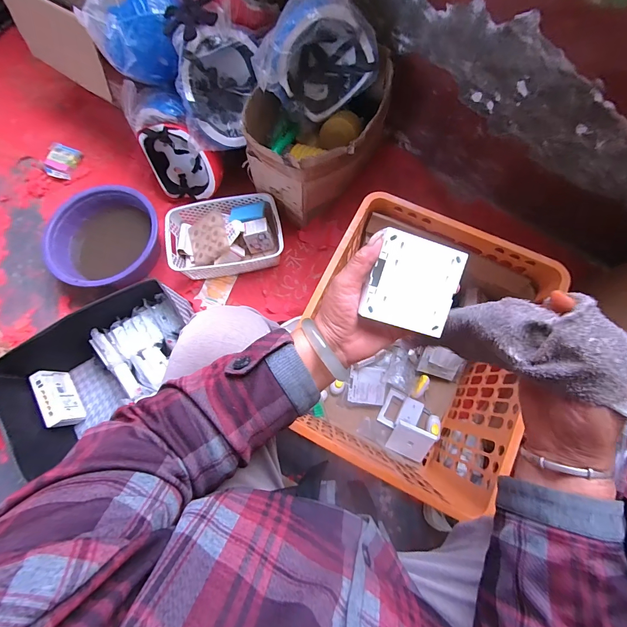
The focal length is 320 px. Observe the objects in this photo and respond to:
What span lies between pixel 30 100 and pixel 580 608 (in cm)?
178.6

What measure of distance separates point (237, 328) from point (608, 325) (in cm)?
33.7

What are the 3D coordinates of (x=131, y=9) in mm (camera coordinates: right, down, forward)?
(-377, -629, 643)

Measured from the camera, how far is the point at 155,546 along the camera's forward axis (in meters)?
0.201

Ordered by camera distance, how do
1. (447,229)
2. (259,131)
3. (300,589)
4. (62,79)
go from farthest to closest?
1. (62,79)
2. (259,131)
3. (447,229)
4. (300,589)

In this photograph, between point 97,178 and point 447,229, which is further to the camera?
point 97,178

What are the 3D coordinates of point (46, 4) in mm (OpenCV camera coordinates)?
(-659, -765, 765)

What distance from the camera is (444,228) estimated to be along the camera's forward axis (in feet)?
2.032

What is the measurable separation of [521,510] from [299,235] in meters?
0.775

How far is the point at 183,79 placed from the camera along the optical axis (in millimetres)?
694

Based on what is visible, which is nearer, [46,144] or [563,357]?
[563,357]

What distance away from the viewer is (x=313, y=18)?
56.7cm

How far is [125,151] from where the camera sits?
100.1 centimetres

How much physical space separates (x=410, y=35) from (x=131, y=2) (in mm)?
594

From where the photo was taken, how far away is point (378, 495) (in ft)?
2.483

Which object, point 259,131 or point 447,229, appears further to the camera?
point 259,131

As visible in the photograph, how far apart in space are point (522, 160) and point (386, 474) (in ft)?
2.768

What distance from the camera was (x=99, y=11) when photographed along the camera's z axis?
0.616m

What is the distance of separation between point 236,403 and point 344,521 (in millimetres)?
152

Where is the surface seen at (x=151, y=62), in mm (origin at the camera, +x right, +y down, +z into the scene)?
(-368, -571, 708)

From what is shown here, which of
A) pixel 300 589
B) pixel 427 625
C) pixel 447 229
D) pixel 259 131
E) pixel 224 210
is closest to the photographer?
pixel 300 589

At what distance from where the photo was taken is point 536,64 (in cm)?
60.2

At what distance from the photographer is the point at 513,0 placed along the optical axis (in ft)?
1.796
